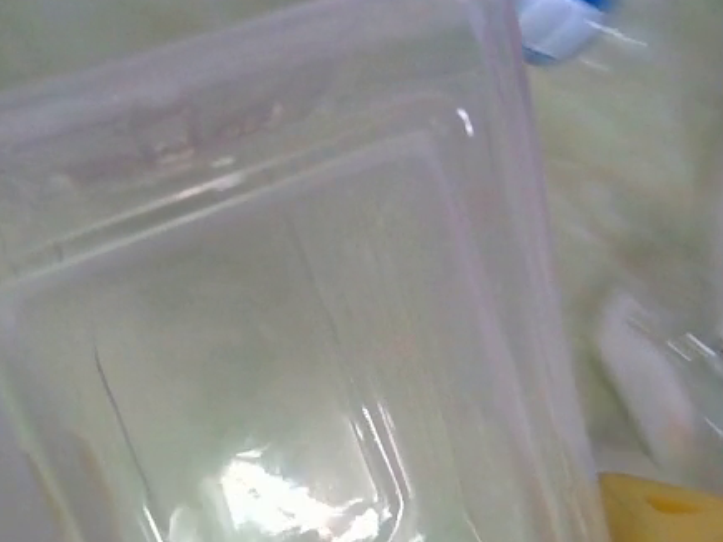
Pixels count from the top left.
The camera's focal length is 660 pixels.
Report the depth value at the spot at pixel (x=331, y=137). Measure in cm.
24.5
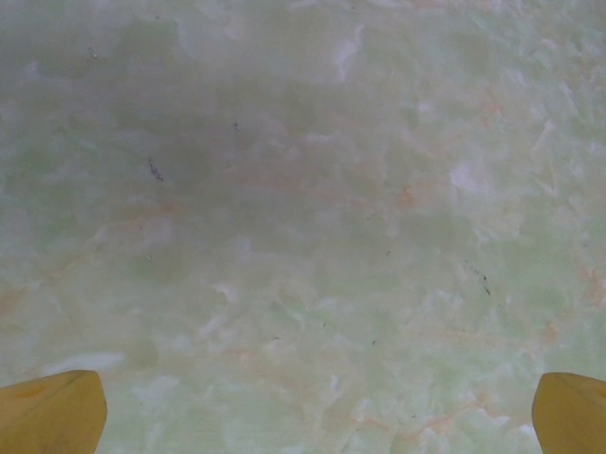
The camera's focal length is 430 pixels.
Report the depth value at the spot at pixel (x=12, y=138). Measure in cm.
18.6
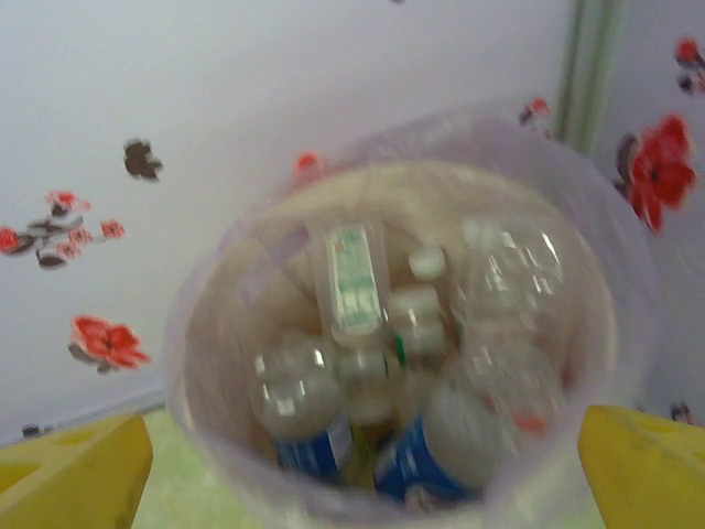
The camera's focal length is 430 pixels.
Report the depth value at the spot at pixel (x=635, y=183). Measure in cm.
41.7
